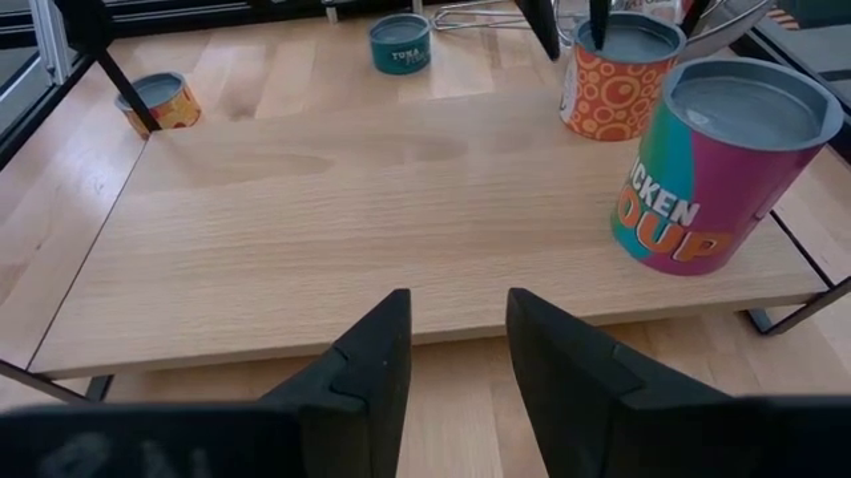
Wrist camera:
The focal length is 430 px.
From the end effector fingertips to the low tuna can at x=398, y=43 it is 38 cm.
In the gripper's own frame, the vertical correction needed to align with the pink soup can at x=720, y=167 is 2 cm up.
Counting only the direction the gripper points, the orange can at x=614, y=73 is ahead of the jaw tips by 18 cm.
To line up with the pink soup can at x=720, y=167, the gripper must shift right.
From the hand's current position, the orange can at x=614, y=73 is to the right.
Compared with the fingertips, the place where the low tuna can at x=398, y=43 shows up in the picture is higher.
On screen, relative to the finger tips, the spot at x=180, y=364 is lower.
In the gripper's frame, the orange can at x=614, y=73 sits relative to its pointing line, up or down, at 6 cm up.
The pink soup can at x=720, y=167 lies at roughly 17 cm from the camera.
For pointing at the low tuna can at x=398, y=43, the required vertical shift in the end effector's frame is up.
